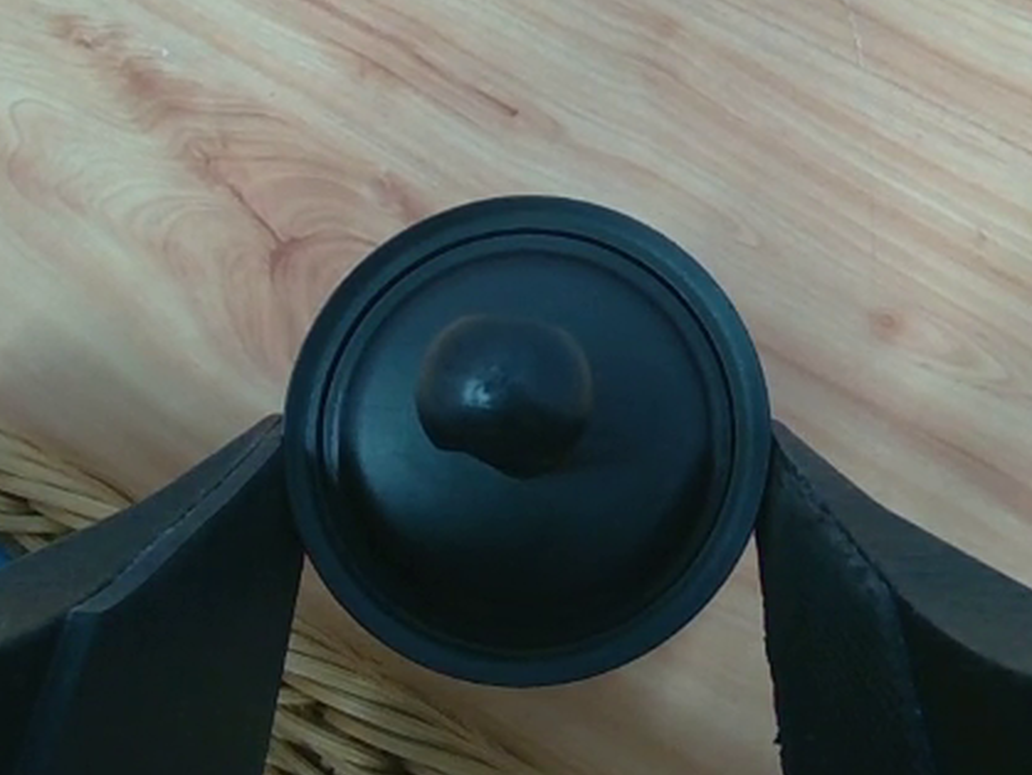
the black-capped bottle_width: 6.1 cm.
farthest of the black-capped bottle and the wicker basket: The wicker basket.
